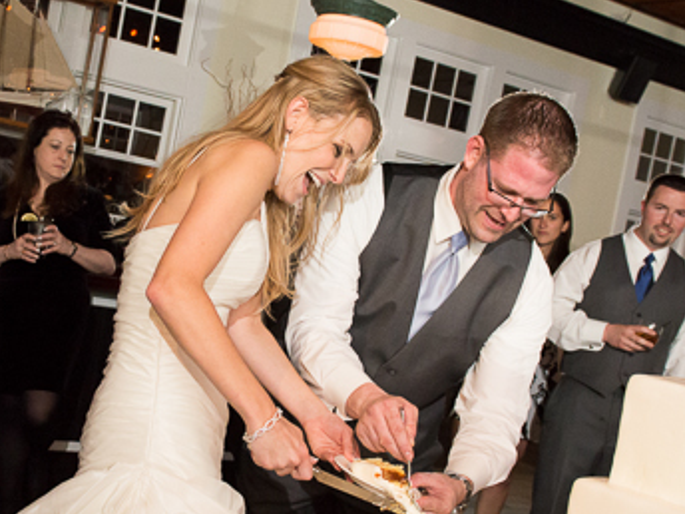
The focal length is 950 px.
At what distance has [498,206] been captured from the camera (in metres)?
2.06

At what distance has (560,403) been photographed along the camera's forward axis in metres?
3.64

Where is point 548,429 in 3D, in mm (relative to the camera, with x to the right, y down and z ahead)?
(776, 654, 3622)

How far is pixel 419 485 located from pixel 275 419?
40 centimetres

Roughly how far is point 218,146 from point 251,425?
21.4 inches

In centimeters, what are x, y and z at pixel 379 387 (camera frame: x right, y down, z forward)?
(8, 29, 212)

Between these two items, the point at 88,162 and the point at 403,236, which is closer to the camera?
the point at 403,236

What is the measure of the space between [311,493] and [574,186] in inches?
268

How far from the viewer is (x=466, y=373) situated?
241cm

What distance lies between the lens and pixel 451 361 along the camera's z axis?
2.29m

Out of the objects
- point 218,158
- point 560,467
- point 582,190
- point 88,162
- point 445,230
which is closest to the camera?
point 218,158

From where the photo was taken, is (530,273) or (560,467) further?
(560,467)

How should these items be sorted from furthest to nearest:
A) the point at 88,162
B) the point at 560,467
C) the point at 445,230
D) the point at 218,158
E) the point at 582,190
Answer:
1. the point at 582,190
2. the point at 88,162
3. the point at 560,467
4. the point at 445,230
5. the point at 218,158

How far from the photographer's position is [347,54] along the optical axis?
18.5 feet

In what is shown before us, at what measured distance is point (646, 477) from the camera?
4.66 ft

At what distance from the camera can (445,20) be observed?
7733 millimetres

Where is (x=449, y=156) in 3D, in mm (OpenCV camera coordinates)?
(871, -820, 8062)

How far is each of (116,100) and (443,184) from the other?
15.4ft

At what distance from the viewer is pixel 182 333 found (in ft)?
5.28

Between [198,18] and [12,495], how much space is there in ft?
14.0

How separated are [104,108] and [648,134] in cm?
512

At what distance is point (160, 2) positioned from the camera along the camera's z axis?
6.59 meters

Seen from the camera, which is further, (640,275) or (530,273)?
(640,275)
